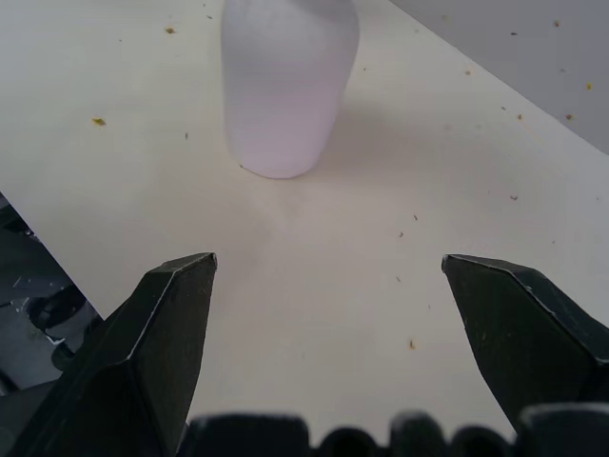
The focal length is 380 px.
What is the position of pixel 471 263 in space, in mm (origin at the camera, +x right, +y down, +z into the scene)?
(41, 8, 90)

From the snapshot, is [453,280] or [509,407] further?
[453,280]

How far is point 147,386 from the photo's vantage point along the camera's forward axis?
6.2 cm

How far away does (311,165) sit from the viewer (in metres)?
0.28

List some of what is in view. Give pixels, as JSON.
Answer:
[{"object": "squat vase", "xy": [285, 86]}]

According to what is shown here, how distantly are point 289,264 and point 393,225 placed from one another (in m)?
0.09

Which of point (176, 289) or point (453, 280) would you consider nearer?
point (176, 289)

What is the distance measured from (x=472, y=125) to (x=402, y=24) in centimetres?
15.5

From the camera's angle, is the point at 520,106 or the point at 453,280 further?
the point at 520,106

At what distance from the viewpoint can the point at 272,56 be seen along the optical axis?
0.18 metres

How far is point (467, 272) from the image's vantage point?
0.300 ft

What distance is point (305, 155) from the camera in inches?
10.27

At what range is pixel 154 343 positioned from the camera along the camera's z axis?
65mm

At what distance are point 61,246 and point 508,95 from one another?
0.43m

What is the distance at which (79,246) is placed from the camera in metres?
0.23

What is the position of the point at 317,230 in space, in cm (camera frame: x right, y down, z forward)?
(1.3, 0.2, 26.6)

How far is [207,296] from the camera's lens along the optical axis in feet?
0.32
